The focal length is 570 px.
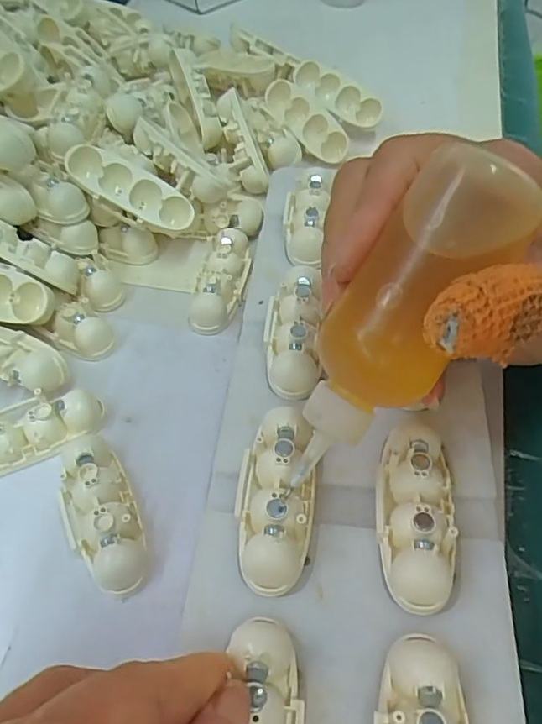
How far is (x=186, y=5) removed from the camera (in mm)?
499

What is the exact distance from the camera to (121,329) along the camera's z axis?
10.81 inches

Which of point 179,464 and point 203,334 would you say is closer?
point 179,464

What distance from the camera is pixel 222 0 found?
0.497 meters

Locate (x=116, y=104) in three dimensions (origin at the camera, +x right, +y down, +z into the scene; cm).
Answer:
(-8.2, -13.6, 30.4)

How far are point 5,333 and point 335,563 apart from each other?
0.164 meters

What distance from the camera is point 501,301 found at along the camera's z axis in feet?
0.454

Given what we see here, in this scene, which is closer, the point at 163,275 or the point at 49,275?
the point at 49,275

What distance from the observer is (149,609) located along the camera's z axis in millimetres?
196

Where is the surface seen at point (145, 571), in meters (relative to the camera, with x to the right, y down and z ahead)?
(-0.044, 0.073, 0.199)

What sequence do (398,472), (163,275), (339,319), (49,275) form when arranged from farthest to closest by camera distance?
(163,275) → (49,275) → (398,472) → (339,319)

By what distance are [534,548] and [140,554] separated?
0.460ft

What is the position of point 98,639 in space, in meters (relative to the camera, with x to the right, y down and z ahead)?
(-0.057, 0.092, 0.190)

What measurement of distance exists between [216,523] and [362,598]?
5.3cm

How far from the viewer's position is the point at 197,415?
244 millimetres

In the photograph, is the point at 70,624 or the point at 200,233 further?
the point at 200,233

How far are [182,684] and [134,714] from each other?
0.76 inches

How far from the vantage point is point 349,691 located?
0.162 m

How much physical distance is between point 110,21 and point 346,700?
1.362ft

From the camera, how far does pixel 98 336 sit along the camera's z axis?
26.2 cm

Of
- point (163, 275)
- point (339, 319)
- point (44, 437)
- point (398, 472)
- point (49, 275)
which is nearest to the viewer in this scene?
point (339, 319)

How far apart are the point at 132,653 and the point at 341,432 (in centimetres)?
10.2

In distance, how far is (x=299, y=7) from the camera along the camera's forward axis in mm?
502
